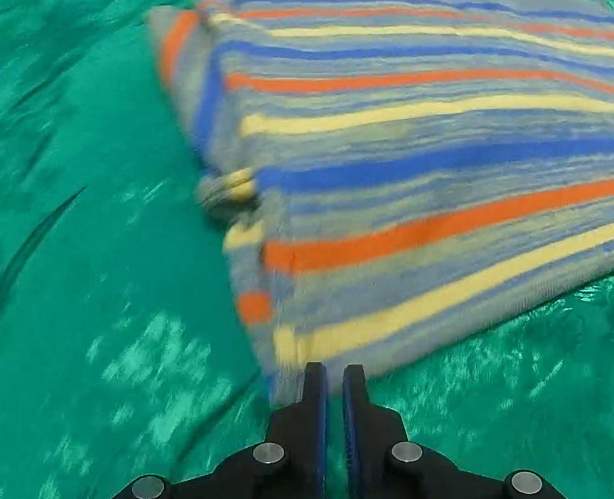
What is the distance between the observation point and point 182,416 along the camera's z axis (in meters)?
0.11

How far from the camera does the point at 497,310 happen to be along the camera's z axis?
121 mm

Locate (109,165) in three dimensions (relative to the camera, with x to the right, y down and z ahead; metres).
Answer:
(-0.088, -0.038, 0.154)

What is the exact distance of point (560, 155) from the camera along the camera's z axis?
0.15 meters

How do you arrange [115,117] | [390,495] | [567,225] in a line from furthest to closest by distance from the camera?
[115,117] > [567,225] > [390,495]

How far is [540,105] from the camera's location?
0.534 feet

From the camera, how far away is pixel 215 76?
0.17m

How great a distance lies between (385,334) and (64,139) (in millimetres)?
177

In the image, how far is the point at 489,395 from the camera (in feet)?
0.36

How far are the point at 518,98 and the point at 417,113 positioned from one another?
6.2 centimetres

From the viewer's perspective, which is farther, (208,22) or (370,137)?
(208,22)

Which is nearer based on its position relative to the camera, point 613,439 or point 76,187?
point 613,439

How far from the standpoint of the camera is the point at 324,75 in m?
0.17

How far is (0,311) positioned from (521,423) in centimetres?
19.8

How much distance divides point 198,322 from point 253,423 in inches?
1.46

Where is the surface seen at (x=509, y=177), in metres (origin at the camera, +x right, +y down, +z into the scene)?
(0.083, -0.031, 0.143)

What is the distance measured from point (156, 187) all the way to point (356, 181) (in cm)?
7.9

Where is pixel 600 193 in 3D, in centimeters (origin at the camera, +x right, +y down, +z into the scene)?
(13.7, -2.9, 14.4)

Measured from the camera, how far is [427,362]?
0.12 metres

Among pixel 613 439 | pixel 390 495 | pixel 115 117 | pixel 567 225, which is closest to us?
pixel 390 495

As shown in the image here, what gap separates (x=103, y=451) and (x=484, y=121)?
0.19 metres

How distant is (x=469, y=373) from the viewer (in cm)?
11.3

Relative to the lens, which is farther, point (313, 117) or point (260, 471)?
point (313, 117)
